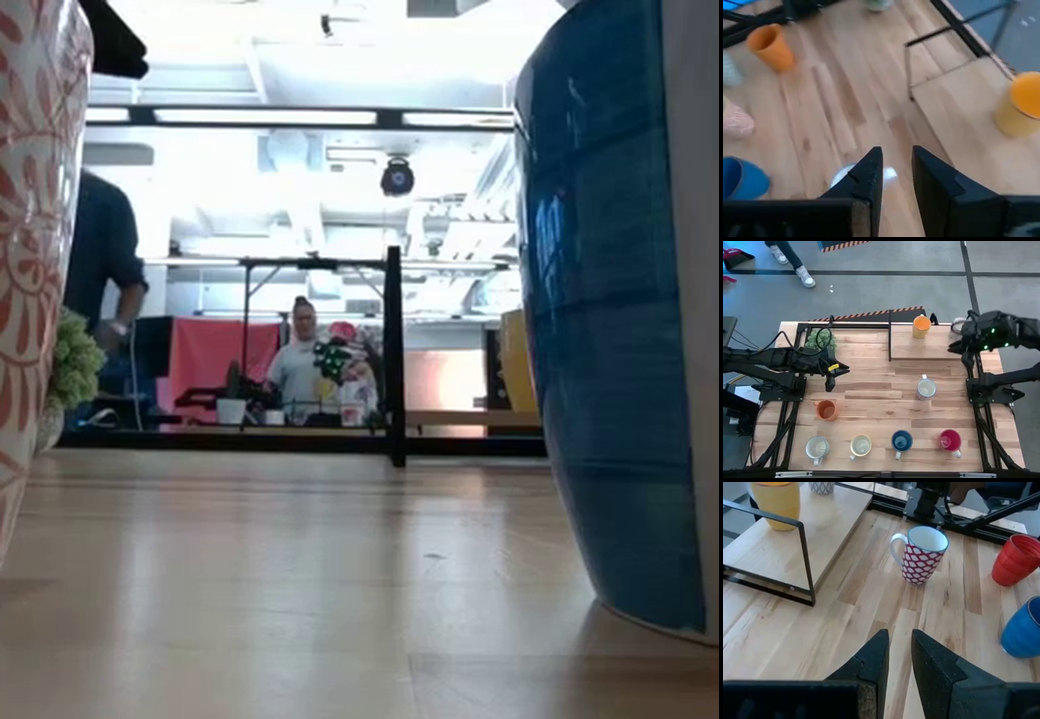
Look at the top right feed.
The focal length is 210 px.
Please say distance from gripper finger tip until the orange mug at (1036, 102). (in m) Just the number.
0.319
